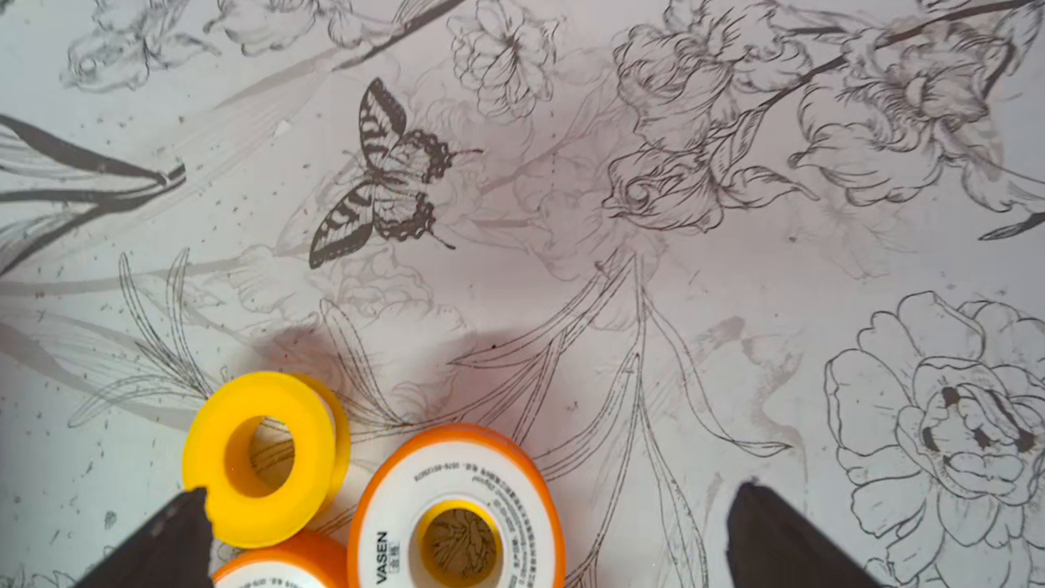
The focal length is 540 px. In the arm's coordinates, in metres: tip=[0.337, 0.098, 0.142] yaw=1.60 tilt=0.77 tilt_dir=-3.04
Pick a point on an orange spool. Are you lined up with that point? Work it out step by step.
Orange spool: pixel (382, 558)
Going straight down, the gripper lands at: (492, 464)
Error right in the picture ~ -0.036 m
Error up in the picture ~ -0.027 m
Picture right, in the arm's axes = (cos(yaw), sin(yaw)) = (cos(1.60), sin(1.60)) = (-0.029, 1.000)
Picture up, in the arm's axes = (-sin(yaw), cos(yaw)) = (-1.000, -0.029)
Move = error right * picture right + error up * picture up = -0.036 * (-0.029, 1.000) + (-0.027) * (-1.000, -0.029) = (0.028, -0.035) m
New position = tip + move = (0.337, 0.098) + (0.028, -0.035) = (0.365, 0.063) m
Length of the move = sqrt(0.028**2 + (-0.035)**2) = 0.045 m
Lined up (within 0.02 m)? 0.045 >= 0.02, so no
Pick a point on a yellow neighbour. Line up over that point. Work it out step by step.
Yellow neighbour: pixel (215, 450)
Going straight down, the gripper lands at: (492, 464)
Error right in the picture ~ -0.106 m
Error up in the picture ~ 0.000 m
Picture right, in the arm's axes = (cos(yaw), sin(yaw)) = (cos(1.60), sin(1.60)) = (-0.029, 1.000)
Picture up, in the arm's axes = (-sin(yaw), cos(yaw)) = (-1.000, -0.029)
Move = error right * picture right + error up * picture up = -0.106 * (-0.029, 1.000) + 0.000 * (-1.000, -0.029) = (0.003, -0.106) m
New position = tip + move = (0.337, 0.098) + (0.003, -0.106) = (0.340, -0.008) m
Length of the move = sqrt(0.003**2 + (-0.106)**2) = 0.106 m
Already lined up (within 0.02 m)? 0.106 >= 0.02, so no
